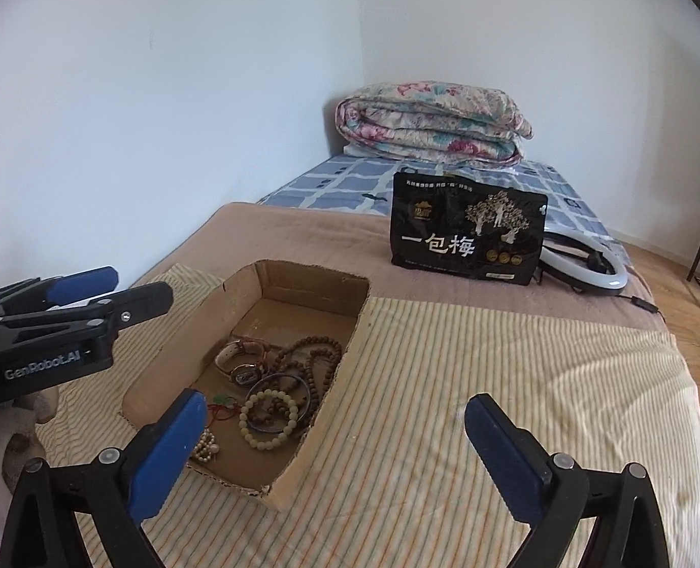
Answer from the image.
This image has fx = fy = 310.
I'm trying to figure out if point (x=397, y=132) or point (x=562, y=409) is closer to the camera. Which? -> Point (x=562, y=409) is closer to the camera.
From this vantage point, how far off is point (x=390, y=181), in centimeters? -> Maybe 89.7cm.
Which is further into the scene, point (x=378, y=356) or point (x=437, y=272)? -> Point (x=437, y=272) is farther.
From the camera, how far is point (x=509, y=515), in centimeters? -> It's about 18.5cm away.
